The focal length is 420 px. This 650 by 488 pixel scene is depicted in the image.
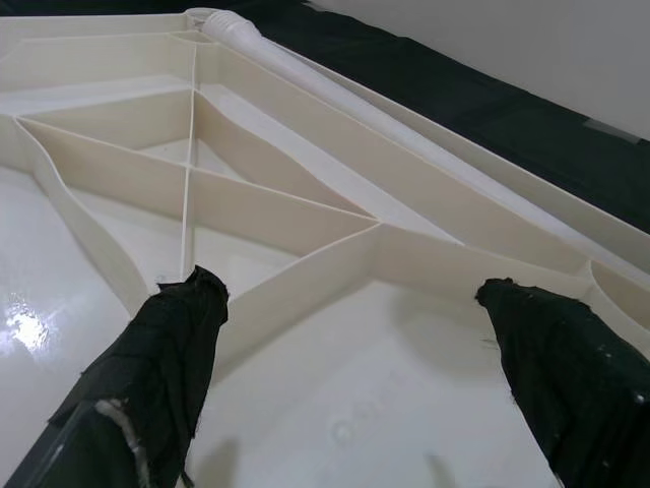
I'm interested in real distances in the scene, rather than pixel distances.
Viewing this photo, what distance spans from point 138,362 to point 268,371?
0.10 meters

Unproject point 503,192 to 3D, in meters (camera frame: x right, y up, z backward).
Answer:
(0.106, 0.032, -0.248)

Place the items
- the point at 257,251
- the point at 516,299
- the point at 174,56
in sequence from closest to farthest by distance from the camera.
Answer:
the point at 516,299 < the point at 257,251 < the point at 174,56

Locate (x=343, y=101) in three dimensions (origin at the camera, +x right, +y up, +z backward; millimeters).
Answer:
(12, 103, -297)

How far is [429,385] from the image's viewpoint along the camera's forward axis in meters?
0.16

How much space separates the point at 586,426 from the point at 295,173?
0.20 meters

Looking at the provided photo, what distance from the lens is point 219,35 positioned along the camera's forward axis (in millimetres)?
359

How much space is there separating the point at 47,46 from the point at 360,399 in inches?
13.25

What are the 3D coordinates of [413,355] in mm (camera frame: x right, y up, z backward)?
(36, -46, -173)

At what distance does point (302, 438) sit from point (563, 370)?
9.4cm

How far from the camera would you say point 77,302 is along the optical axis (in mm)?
167

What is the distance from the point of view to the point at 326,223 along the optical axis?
207 millimetres

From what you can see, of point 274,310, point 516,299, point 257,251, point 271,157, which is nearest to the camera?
point 516,299

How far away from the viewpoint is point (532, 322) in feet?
0.27

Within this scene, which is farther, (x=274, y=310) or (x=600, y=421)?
(x=274, y=310)

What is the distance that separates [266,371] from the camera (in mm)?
157

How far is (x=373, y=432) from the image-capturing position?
0.473 ft

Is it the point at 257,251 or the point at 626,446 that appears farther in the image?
the point at 257,251

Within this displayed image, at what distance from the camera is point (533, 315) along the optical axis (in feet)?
0.27

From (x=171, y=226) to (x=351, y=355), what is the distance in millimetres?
112

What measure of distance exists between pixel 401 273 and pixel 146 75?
0.26 m

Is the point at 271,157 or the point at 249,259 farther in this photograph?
the point at 271,157

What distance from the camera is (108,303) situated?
168 mm
